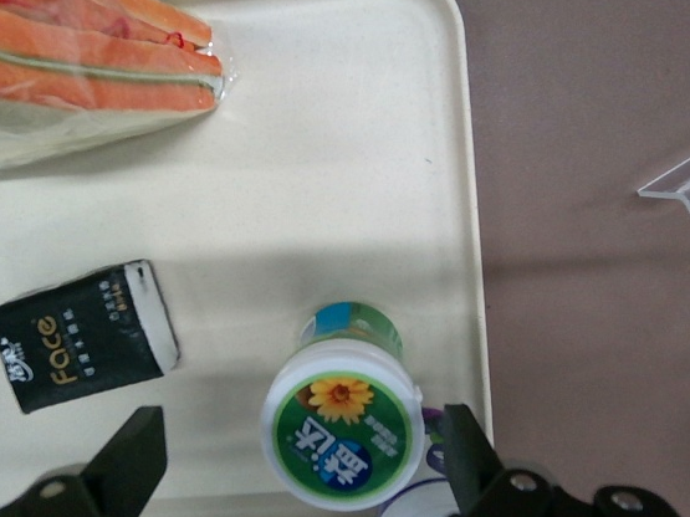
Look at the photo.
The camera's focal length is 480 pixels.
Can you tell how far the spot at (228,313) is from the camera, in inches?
about 9.4 inches
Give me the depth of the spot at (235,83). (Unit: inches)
about 8.7 inches
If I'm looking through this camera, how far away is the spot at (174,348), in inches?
about 9.2 inches
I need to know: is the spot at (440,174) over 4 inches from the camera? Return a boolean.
true
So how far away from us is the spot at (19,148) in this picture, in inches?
about 7.2 inches
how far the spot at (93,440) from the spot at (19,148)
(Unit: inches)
about 6.1 inches
